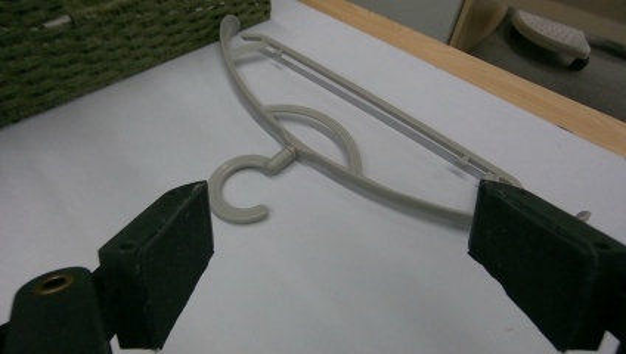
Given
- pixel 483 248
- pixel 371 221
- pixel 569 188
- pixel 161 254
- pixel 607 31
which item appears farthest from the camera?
pixel 607 31

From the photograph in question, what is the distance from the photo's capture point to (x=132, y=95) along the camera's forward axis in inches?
13.01

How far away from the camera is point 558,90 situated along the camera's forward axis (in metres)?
1.338

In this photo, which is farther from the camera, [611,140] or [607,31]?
[607,31]

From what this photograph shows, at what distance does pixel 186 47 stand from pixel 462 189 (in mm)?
336

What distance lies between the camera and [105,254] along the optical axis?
0.206ft

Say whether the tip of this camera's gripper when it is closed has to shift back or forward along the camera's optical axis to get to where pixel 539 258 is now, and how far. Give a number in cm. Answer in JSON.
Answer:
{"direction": "back", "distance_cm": 3.9}

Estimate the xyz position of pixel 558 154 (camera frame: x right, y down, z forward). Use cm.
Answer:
(22.7, -2.1, 29.3)

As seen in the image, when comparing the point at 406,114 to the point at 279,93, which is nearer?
the point at 406,114

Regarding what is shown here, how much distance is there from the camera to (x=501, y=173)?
0.261 m

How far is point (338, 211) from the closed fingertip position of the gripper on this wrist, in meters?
0.138

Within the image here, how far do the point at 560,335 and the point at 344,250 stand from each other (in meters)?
0.163

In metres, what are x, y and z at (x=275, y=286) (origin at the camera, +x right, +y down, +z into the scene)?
(-0.024, 0.072, 0.210)

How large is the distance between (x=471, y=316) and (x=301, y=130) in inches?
7.85

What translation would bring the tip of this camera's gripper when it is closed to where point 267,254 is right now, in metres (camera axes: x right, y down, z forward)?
(-0.040, 0.048, 0.112)

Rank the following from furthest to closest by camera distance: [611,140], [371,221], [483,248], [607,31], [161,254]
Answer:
[607,31] → [611,140] → [371,221] → [483,248] → [161,254]

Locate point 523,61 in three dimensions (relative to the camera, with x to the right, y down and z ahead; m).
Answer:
(0.974, -0.534, 1.471)

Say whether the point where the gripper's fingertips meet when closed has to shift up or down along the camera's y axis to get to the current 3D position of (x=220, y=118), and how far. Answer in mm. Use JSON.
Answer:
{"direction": "up", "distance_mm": 63}

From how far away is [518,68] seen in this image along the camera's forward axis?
1.438m

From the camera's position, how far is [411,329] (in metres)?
0.196

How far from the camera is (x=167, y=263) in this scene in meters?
0.073

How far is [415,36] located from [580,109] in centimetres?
22.3

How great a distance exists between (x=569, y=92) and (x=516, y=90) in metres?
1.281

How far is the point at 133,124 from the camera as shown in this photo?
0.993 feet

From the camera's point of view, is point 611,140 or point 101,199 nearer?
point 101,199

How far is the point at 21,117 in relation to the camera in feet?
0.974

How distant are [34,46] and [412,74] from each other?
0.367 m
